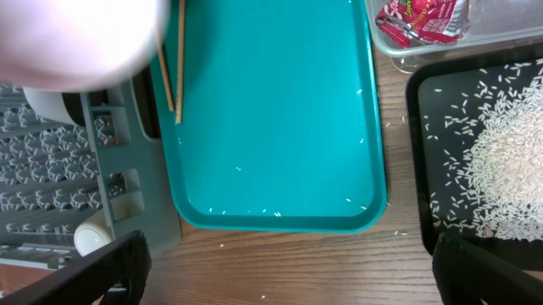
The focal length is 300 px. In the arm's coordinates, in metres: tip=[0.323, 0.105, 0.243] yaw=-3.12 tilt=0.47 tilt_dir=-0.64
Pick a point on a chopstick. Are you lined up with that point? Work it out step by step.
Chopstick: pixel (181, 51)
Going straight down, the gripper lands at: (376, 142)
Offset right in the picture ≈ -0.264 m
Offset up in the picture ≈ 0.107 m
Picture right, in the arm's axes = (cos(yaw), sin(yaw)) = (cos(-3.12), sin(-3.12)) = (-1.000, -0.022)
Picture up, in the arm's axes = (-sin(yaw), cos(yaw)) = (0.022, -1.000)
Move = offset right × picture right + offset up × picture up = -0.264 × (-1.000, -0.022) + 0.107 × (0.022, -1.000) = (0.266, -0.101) m
Goal = tip + move = (0.323, 0.105) + (0.266, -0.101) = (0.589, 0.004) m
Length of the move = √(0.266² + (-0.101)²) = 0.285 m
Lined up (within 0.02 m)? 0.285 ≥ 0.02, so no
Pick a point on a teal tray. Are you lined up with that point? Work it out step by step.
Teal tray: pixel (272, 147)
Going straight down, the gripper lands at: (376, 142)
Offset right in the picture ≈ -0.126 m
Offset up in the picture ≈ -0.016 m
Picture right, in the arm's axes = (cos(yaw), sin(yaw)) = (cos(-3.12), sin(-3.12)) = (-1.000, -0.022)
Picture up, in the arm's axes = (-sin(yaw), cos(yaw)) = (0.022, -1.000)
Move = offset right × picture right + offset up × picture up = -0.126 × (-1.000, -0.022) + (-0.016) × (0.022, -1.000) = (0.126, 0.019) m
Goal = tip + move = (0.323, 0.105) + (0.126, 0.019) = (0.449, 0.124) m
Length of the move = √(0.126² + 0.019²) = 0.127 m
Lined up (within 0.02 m)? 0.127 ≥ 0.02, so no
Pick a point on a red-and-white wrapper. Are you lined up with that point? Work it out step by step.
Red-and-white wrapper: pixel (424, 16)
Going straight down, the gripper lands at: (376, 142)
Offset right in the picture ≈ 0.037 m
Offset up in the picture ≈ 0.106 m
Picture right, in the arm's axes = (cos(yaw), sin(yaw)) = (cos(-3.12), sin(-3.12)) = (-1.000, -0.022)
Picture up, in the arm's axes = (-sin(yaw), cos(yaw)) = (0.022, -1.000)
Move = offset right × picture right + offset up × picture up = 0.037 × (-1.000, -0.022) + 0.106 × (0.022, -1.000) = (-0.035, -0.107) m
Goal = tip + move = (0.323, 0.105) + (-0.035, -0.107) = (0.288, -0.002) m
Length of the move = √((-0.035)² + (-0.107)²) = 0.113 m
Lined up (within 0.02 m)? 0.113 ≥ 0.02, so no
